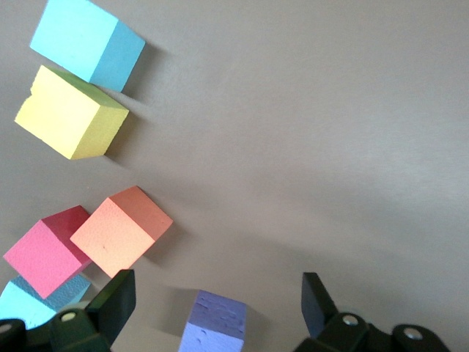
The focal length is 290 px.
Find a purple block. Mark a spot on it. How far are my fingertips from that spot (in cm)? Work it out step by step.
Where the fingertips would meet: pixel (218, 286), depth ≈ 16.4 cm
Purple block: pixel (215, 322), depth ≈ 29.3 cm
Ahead = object depth - fingertip depth = 29.3 - 16.4 = 12.9 cm
Right of the fingertips ≈ -1.2 cm
Down from the fingertips ≈ 8.6 cm
Total distance = √(ahead² + right² + down²) = √(12.9² + (-1.2)² + 8.6²) = 15.6 cm
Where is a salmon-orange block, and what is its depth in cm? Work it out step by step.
Pixel: (121, 229)
Opposite edges: (92, 259), (151, 199)
Apparent size = √((151 - 92)² + (259 - 199)²) = 84 px
Physical size ≈ 8.2 cm
Depth = focal length × physical size / apparent size = 290 × 8.2 / 84 = 28.3 cm
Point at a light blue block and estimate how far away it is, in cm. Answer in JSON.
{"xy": [89, 39], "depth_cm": 23.9}
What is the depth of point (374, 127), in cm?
29.4
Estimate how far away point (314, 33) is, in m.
0.282
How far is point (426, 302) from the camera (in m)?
0.322
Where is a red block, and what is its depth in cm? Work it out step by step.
Pixel: (44, 252)
Opposite edges: (35, 224), (80, 271)
Apparent size = √((80 - 35)² + (271 - 224)²) = 65 px
Physical size ≈ 6.2 cm
Depth = focal length × physical size / apparent size = 290 × 6.2 / 65 = 27.7 cm
